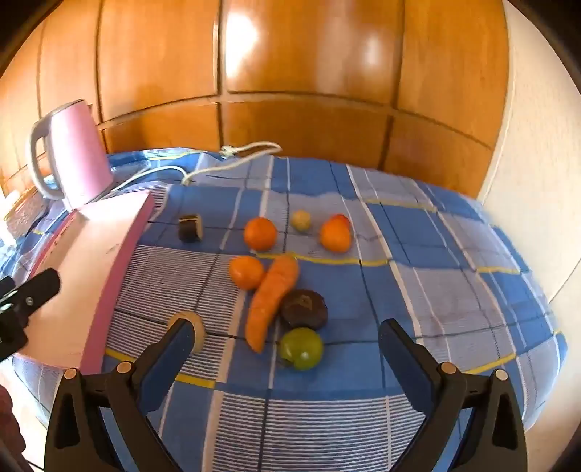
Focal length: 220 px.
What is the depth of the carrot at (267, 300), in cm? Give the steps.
Real size ≈ 2.4 cm
Endpoints: (254, 294), (278, 306)
Size in the image = √((278 - 254)² + (306 - 294)²) = 27 px
Depth = focal length · real size / size in the image = 220 · 2.4 / 27 = 19.6 cm
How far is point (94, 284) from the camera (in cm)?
19.7
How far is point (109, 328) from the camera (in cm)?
16.3
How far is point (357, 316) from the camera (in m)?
0.20
